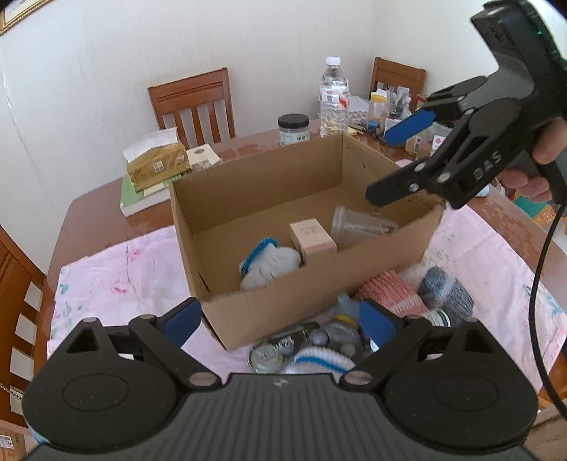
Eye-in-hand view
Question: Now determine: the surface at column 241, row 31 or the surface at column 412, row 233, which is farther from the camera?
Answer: The surface at column 241, row 31.

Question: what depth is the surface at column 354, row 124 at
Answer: 68.7 cm.

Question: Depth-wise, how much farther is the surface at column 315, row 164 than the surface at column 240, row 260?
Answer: 5.8 cm.

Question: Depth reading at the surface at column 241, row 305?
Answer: 21.1 cm.

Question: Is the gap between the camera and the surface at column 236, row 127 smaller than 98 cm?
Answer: Nope.

